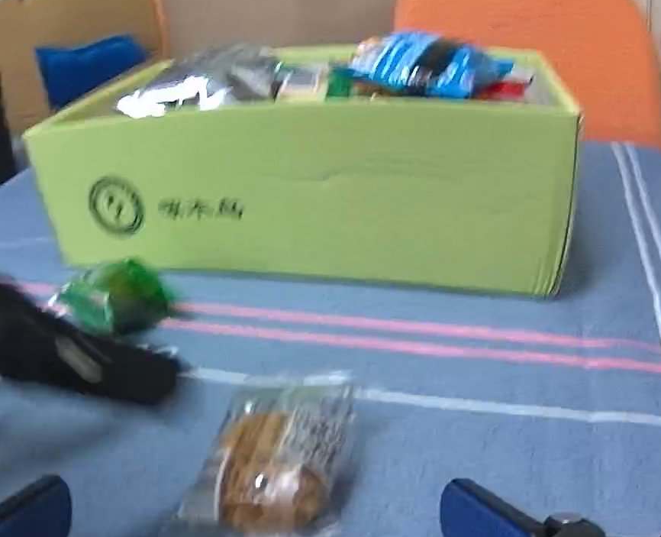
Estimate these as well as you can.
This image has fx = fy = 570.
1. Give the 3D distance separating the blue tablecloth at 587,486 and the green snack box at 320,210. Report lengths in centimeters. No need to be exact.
17 centimeters.
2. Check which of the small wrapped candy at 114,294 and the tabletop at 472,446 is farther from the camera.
The small wrapped candy.
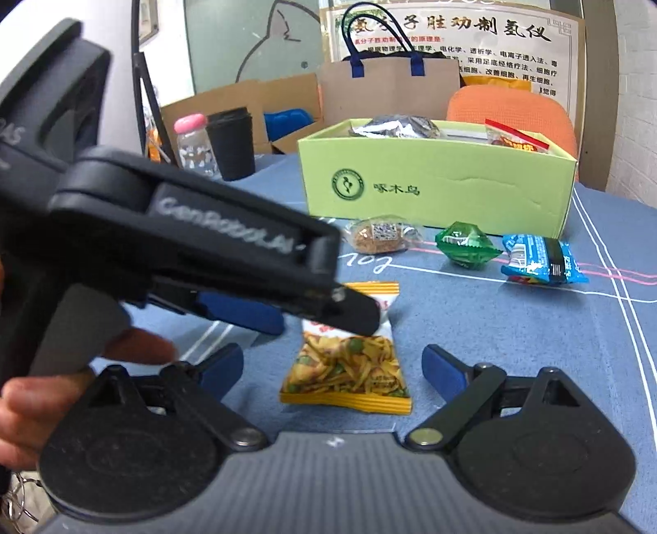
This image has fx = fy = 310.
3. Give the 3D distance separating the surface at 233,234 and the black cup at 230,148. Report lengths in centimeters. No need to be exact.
50 centimeters.
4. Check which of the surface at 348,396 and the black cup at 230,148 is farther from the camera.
The black cup at 230,148.
